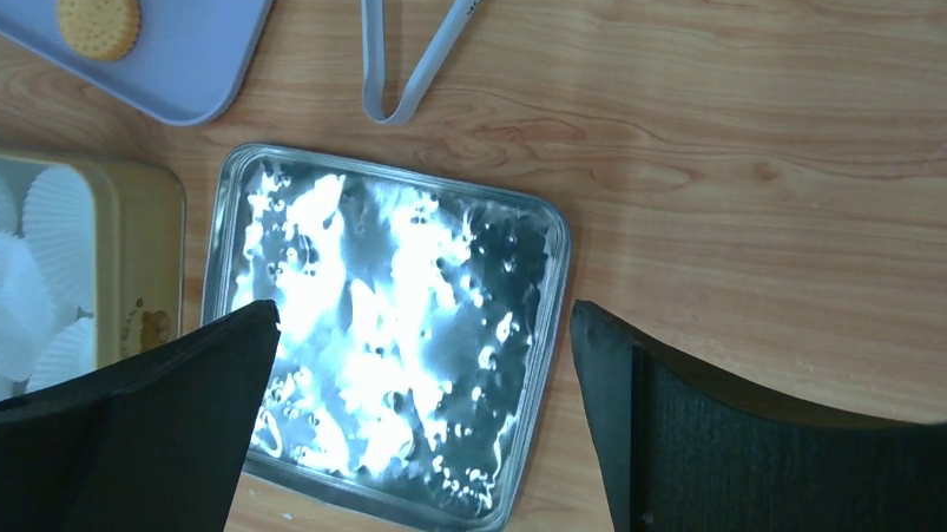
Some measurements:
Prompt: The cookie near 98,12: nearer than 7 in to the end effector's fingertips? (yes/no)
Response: No

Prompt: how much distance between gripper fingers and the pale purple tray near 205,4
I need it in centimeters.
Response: Approx. 22.5 cm

